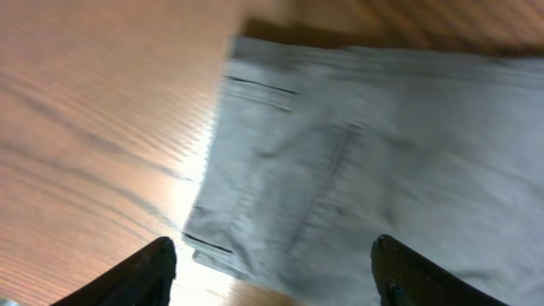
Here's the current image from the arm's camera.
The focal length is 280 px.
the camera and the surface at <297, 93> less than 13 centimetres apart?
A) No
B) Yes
A)
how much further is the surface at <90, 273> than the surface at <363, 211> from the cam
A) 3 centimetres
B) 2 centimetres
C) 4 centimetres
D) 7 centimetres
C)
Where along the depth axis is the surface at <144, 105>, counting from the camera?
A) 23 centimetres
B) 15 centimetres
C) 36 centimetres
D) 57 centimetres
A)
